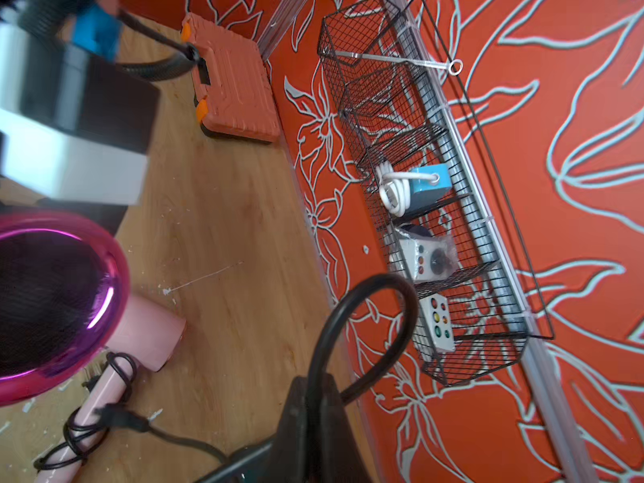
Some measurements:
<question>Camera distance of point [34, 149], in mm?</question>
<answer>~83 millimeters</answer>
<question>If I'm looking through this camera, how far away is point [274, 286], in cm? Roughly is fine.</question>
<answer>~60 centimeters</answer>
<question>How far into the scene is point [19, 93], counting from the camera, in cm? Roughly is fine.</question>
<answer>~8 centimeters</answer>
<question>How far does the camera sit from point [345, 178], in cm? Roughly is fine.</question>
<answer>~67 centimeters</answer>
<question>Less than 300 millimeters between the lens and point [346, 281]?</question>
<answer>nope</answer>
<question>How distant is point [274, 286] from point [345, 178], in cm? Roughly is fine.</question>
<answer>~30 centimeters</answer>
